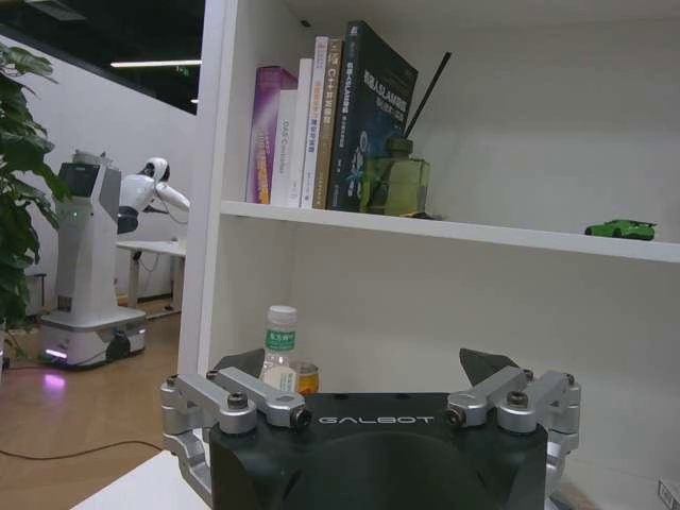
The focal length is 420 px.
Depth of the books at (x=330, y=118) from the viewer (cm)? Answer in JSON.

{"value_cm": 57.5}

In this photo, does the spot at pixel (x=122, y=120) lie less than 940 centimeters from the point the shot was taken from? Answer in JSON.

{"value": true}

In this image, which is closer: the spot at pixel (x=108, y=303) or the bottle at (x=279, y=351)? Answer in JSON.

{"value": "bottle at (x=279, y=351)"}

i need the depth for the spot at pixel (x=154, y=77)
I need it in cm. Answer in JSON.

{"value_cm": 685.7}

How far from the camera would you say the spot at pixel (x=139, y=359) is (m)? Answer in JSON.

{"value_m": 2.895}

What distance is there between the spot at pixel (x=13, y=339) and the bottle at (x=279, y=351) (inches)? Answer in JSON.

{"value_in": 128.4}

